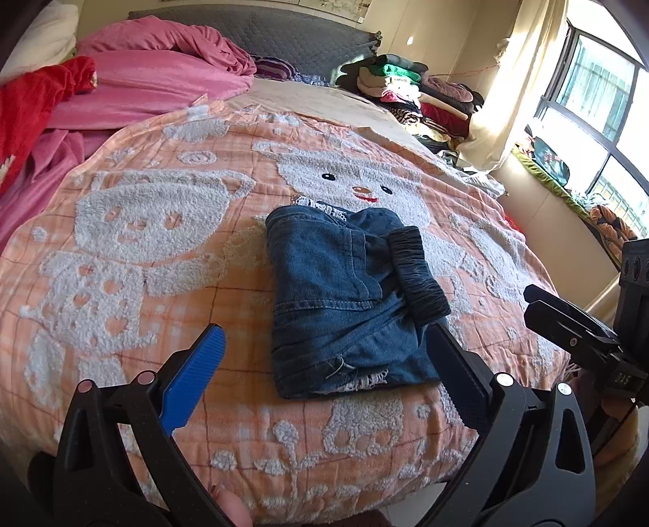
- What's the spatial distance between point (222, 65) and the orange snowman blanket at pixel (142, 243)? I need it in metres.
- 0.806 metres
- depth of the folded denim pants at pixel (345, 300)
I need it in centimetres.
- 18.3 centimetres
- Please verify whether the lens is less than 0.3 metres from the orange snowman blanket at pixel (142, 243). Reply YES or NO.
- YES
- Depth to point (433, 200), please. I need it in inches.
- 19.3 inches
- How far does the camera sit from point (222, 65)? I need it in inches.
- 25.1 inches
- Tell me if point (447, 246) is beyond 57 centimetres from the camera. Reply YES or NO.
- NO
